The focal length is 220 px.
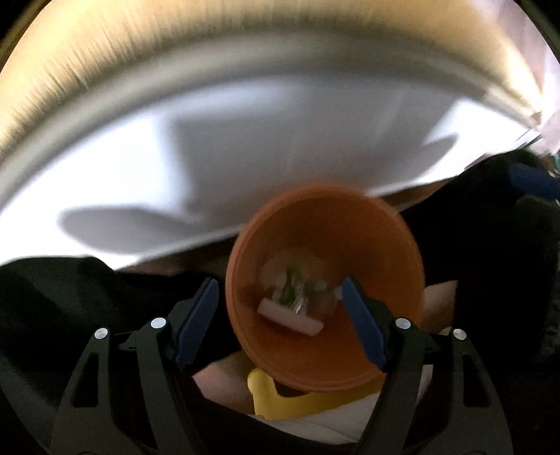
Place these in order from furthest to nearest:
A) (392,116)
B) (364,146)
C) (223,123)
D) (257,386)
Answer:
(257,386)
(364,146)
(392,116)
(223,123)

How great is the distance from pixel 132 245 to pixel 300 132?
297 millimetres

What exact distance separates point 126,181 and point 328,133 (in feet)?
0.63

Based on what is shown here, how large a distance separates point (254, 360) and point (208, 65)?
0.23m

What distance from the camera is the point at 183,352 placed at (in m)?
0.07

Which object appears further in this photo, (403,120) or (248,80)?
(403,120)

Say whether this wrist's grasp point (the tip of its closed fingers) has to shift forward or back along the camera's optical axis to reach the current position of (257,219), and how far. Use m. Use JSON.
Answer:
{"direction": "forward", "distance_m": 0.087}

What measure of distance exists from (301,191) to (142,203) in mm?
174

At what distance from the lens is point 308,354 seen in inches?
11.29

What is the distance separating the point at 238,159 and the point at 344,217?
17.3cm

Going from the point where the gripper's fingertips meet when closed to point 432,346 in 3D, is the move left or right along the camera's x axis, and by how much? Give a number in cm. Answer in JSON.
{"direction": "right", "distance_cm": 5.7}

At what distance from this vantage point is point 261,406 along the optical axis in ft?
0.90

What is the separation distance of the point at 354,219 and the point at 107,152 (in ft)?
0.96

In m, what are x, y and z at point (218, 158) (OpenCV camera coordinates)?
(-0.055, -0.061, 0.178)

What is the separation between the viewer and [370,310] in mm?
81

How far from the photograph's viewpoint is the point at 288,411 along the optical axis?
0.23 m

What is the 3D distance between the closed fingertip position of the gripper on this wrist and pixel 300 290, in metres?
0.28

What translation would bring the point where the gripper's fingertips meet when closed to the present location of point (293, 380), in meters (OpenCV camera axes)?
(0.013, 0.123, 0.052)

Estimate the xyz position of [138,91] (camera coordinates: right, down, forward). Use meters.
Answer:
(-0.078, -0.075, 0.080)

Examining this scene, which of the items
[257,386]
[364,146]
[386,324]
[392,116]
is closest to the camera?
[386,324]

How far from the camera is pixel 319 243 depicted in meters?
0.41

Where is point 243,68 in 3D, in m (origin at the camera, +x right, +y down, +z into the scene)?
(-0.021, -0.090, 0.097)

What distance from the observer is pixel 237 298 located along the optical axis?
20.3 cm

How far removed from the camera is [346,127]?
0.618 feet

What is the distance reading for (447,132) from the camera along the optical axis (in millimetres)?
238

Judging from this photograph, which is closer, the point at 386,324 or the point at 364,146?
the point at 386,324

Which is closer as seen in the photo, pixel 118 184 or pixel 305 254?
pixel 118 184
